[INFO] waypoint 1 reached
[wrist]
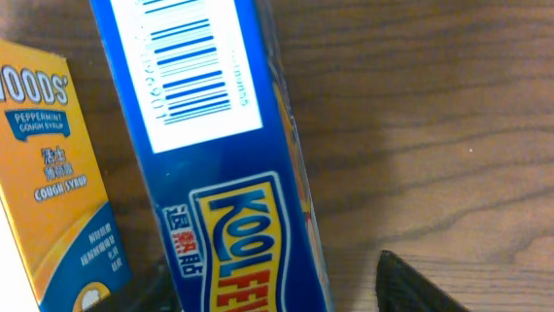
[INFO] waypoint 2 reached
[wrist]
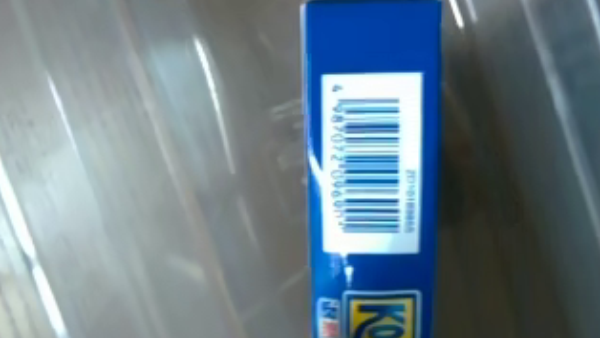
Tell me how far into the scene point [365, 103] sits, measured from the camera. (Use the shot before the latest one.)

Close to 0.150 m.

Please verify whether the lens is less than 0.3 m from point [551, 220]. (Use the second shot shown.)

yes

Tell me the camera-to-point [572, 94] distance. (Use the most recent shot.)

Somewhere near 0.214 m.

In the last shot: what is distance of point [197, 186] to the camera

0.233 m or so.

